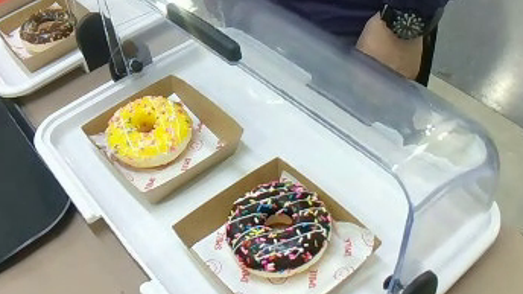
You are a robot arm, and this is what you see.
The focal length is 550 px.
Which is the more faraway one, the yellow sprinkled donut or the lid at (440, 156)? The yellow sprinkled donut
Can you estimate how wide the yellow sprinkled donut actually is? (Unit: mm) 91 millimeters
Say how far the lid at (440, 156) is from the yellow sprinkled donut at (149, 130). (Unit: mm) 332 millimeters
